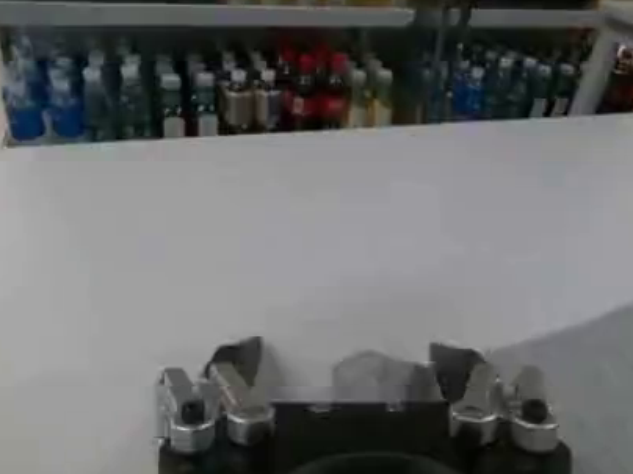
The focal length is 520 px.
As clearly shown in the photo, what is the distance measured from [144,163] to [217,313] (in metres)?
0.162

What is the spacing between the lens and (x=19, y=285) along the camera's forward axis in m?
0.259

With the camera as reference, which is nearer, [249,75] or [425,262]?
[425,262]

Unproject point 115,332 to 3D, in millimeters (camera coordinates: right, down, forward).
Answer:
(-94, 44, 240)

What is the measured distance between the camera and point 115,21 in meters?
0.973

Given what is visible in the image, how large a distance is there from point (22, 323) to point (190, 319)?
0.251 feet

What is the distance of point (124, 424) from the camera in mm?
203

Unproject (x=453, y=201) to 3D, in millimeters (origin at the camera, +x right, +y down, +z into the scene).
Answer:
(96, -25, 363)

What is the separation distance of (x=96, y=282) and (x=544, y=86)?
55.59 inches

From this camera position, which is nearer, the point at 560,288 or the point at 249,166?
the point at 560,288

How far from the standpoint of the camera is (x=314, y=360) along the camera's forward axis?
0.777 ft

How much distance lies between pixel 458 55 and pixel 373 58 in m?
0.238

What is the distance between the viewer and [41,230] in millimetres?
295

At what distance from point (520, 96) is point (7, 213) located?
4.475ft

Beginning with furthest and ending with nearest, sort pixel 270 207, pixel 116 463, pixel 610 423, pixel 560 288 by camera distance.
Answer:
pixel 270 207, pixel 560 288, pixel 610 423, pixel 116 463

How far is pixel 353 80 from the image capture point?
1213mm

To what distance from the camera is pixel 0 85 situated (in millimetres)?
1064

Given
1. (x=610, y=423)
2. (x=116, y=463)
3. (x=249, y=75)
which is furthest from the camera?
(x=249, y=75)

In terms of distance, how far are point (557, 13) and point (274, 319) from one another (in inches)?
51.00

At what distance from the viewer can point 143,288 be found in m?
0.265

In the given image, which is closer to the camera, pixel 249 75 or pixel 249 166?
pixel 249 166

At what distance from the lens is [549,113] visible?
4.767ft

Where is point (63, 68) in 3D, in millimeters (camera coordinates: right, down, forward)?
(-531, -355, 1074)
